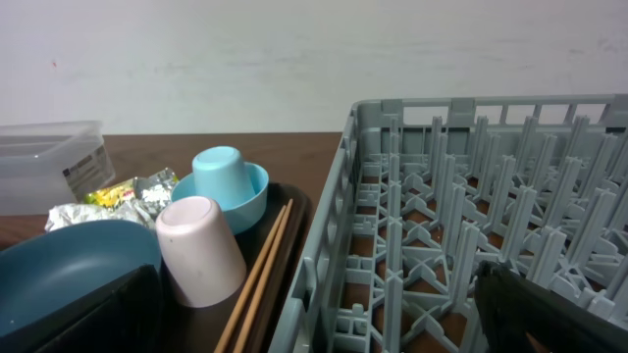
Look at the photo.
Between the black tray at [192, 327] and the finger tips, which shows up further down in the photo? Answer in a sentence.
The black tray at [192, 327] is further down in the photo.
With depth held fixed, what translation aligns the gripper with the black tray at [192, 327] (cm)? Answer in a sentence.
Move 10.3 cm to the left and 16.2 cm down to align with the black tray at [192, 327].
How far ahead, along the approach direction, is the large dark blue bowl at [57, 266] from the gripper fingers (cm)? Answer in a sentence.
The large dark blue bowl at [57, 266] is 18.9 cm ahead.
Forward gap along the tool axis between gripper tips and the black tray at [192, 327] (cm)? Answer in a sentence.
It's 12.1 cm.
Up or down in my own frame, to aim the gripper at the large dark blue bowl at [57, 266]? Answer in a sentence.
In the end effector's frame, the vertical direction toward the large dark blue bowl at [57, 266] is down.
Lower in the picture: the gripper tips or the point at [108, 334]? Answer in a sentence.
In the picture, the point at [108, 334] appears lower than the gripper tips.
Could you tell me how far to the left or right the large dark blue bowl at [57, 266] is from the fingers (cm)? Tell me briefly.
Best guess: 26.9 cm to the left.
